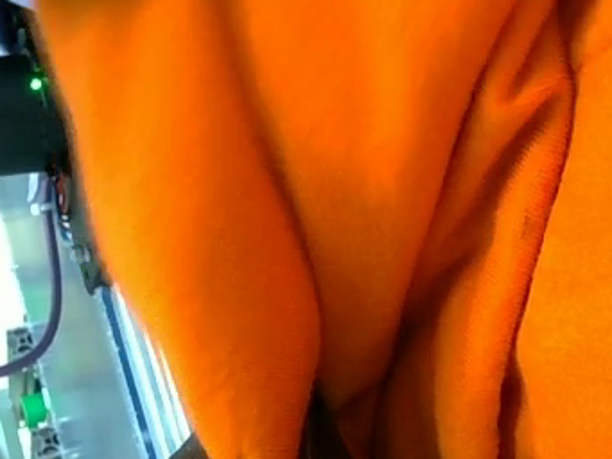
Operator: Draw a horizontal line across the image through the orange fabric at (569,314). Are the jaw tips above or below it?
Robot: below
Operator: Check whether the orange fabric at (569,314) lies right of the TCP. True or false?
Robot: true
